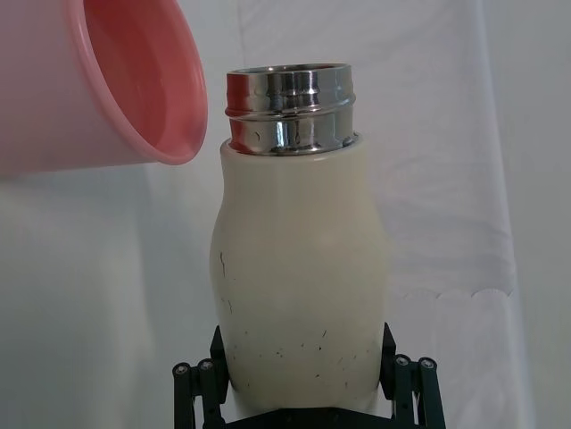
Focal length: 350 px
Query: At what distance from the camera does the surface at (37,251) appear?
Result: ~15 centimetres
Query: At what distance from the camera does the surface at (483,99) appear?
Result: ~40 centimetres
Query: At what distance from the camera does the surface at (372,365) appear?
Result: ~14 centimetres
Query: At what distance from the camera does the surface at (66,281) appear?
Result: ~16 centimetres
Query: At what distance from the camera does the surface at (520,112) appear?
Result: ~41 centimetres
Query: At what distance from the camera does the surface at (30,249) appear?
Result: ~15 centimetres
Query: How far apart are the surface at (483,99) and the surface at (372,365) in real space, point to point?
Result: ~38 centimetres
